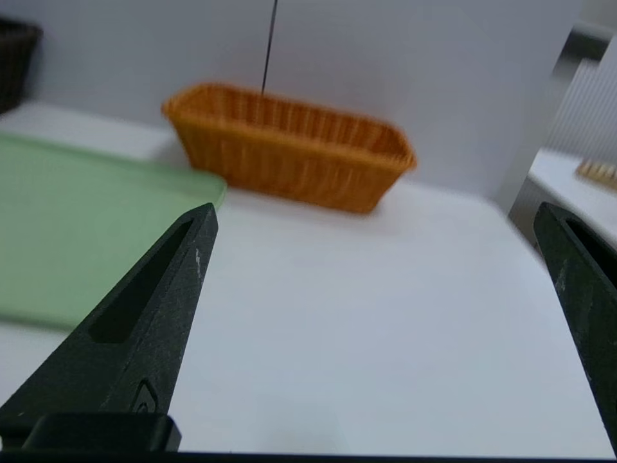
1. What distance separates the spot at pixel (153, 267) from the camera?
around 9.4 cm
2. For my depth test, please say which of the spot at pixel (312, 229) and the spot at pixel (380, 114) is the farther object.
the spot at pixel (380, 114)
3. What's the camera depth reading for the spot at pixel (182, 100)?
around 49.5 cm
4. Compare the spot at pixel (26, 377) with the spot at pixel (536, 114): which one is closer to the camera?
the spot at pixel (26, 377)
